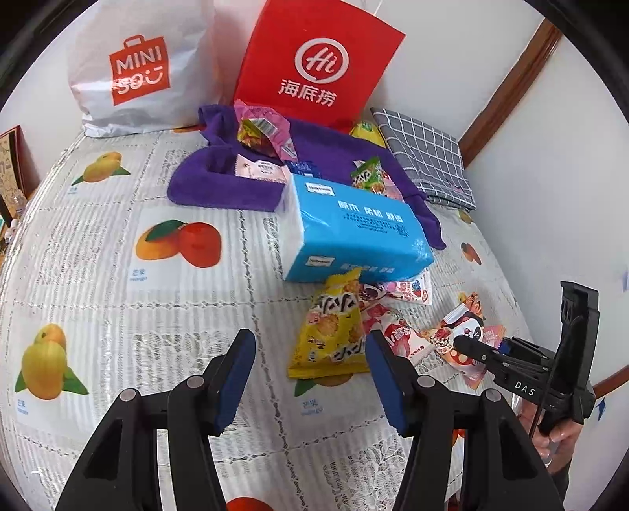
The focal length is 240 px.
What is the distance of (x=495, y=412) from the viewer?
1.99 inches

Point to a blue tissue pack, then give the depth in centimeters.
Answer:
[354, 228], 20.1 centimeters

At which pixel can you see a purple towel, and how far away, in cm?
[220, 181], 21.1 cm

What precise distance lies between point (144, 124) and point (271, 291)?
1.078ft

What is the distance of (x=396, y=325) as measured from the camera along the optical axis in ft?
0.69

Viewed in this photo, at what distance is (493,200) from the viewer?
57.0 cm

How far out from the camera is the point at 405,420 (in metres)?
0.06

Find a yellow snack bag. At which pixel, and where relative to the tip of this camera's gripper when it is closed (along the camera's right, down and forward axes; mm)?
(330, 326), offset (15, 3, 38)

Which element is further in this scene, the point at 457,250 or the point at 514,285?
the point at 514,285

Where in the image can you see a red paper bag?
(315, 63)

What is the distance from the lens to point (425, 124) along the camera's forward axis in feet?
1.61

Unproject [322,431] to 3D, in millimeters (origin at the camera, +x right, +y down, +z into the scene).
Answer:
(9, 119, 154)

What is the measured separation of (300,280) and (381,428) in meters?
0.15

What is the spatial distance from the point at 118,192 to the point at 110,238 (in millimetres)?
68

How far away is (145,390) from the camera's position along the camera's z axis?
12.4 cm

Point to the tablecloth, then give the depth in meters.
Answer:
(118,275), 0.156 meters

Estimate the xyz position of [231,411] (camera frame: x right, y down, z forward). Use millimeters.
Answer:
(-28, 50, 73)

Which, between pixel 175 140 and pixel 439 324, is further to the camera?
pixel 175 140

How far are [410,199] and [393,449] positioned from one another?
357mm

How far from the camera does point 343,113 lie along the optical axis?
363 millimetres

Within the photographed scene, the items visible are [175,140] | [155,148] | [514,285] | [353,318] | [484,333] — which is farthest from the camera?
[514,285]

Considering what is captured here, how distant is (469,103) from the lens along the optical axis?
1.522 feet

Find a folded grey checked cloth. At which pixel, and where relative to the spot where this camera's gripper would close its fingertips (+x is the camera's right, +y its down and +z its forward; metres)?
(429, 157), offset (0.292, -0.318, 0.364)
